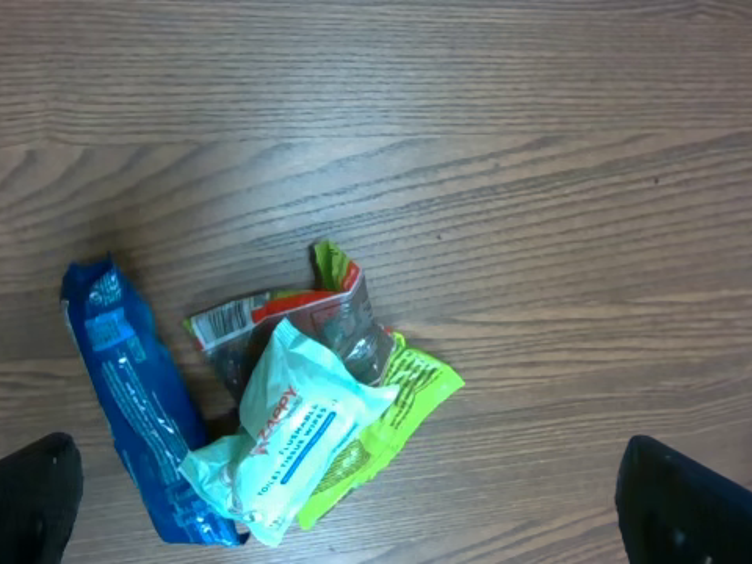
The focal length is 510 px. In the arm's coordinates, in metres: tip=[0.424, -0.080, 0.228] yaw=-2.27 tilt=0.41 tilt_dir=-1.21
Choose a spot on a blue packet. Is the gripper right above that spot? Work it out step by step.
Blue packet: pixel (154, 417)
Going straight down, the gripper lands at: (267, 306)
Gap right in the picture ≈ -0.063 m
Gap up in the picture ≈ -0.061 m
Picture right, in the arm's axes = (cos(yaw), sin(yaw)) = (cos(-2.27), sin(-2.27)) = (-0.644, -0.765)
Picture up, in the arm's axes = (-sin(yaw), cos(yaw)) = (0.765, -0.644)
Move = gap right · picture right + gap up · picture up = -0.063 · (-0.644, -0.765) + (-0.061) · (0.765, -0.644) = (-0.006, 0.087) m
New position = tip + move = (0.424, -0.080) + (-0.006, 0.087) = (0.418, 0.007) m
Distance to move = √((-0.006)² + 0.087²) = 0.087 m
Lined up (within 0.02 m)? 0.087 ≥ 0.02, so no
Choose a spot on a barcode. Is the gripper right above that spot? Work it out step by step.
Barcode: pixel (223, 321)
Going straight down, the gripper lands at: (267, 306)
Gap right in the picture ≈ -0.025 m
Gap up in the picture ≈ -0.011 m
Picture right, in the arm's axes = (cos(yaw), sin(yaw)) = (cos(-2.27), sin(-2.27)) = (-0.644, -0.765)
Picture up, in the arm's axes = (-sin(yaw), cos(yaw)) = (0.765, -0.644)
Move = gap right · picture right + gap up · picture up = -0.025 · (-0.644, -0.765) + (-0.011) · (0.765, -0.644) = (0.008, 0.026) m
New position = tip + move = (0.424, -0.080) + (0.008, 0.026) = (0.432, -0.054) m
Distance to move = √(0.008² + 0.026²) = 0.027 m
Lined up (within 0.02 m)? 0.027 ≥ 0.02, so no
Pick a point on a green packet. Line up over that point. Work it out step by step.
Green packet: pixel (425, 378)
Going straight down, the gripper lands at: (267, 306)
Gap right in the picture ≈ 0.103 m
Gap up in the picture ≈ -0.053 m
Picture right, in the arm's axes = (cos(yaw), sin(yaw)) = (cos(-2.27), sin(-2.27)) = (-0.644, -0.765)
Picture up, in the arm's axes = (-sin(yaw), cos(yaw)) = (0.765, -0.644)
Move = gap right · picture right + gap up · picture up = 0.103 · (-0.644, -0.765) + (-0.053) · (0.765, -0.644) = (-0.107, -0.045) m
New position = tip + move = (0.424, -0.080) + (-0.107, -0.045) = (0.317, -0.125) m
Distance to move = √((-0.107)² + (-0.045)²) = 0.116 m
Lined up before moving (within 0.02 m)? 0.116 ≥ 0.02, so no
